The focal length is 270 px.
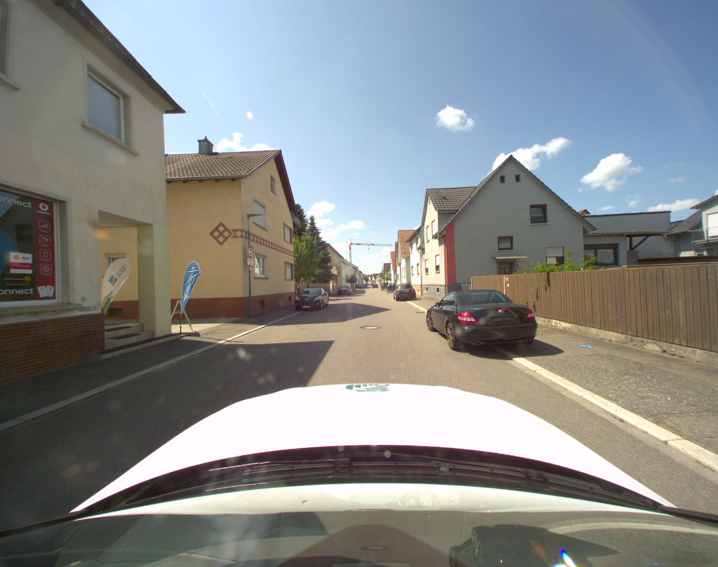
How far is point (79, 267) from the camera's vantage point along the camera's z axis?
5.57 metres

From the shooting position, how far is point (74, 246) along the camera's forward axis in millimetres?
5495

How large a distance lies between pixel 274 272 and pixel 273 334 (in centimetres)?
921

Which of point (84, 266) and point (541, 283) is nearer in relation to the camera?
point (84, 266)

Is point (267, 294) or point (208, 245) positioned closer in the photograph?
point (208, 245)

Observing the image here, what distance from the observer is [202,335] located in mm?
8566

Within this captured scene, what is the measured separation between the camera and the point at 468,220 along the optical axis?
18.6m

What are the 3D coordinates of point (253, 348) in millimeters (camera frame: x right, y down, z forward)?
(-2775, 1654, 6759)

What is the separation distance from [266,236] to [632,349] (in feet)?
51.5

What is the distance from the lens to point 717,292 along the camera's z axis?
415 centimetres

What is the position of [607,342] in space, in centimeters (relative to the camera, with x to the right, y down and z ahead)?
(529, 130, 585)

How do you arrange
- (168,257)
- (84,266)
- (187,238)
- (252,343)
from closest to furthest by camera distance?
(84,266) → (252,343) → (168,257) → (187,238)

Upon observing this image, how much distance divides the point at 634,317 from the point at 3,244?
1208cm

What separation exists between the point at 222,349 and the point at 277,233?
12.2m

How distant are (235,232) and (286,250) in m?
7.35

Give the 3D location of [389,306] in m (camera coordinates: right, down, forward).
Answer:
(1.64, 1.58, 17.31)

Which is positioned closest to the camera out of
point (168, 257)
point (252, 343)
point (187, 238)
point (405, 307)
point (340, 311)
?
point (252, 343)

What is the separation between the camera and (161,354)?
6.25 metres

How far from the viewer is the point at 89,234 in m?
5.79

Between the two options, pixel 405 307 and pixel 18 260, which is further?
pixel 405 307

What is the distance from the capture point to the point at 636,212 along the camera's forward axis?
26.3m

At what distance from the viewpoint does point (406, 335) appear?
7.76 meters

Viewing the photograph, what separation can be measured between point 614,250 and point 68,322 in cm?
2859
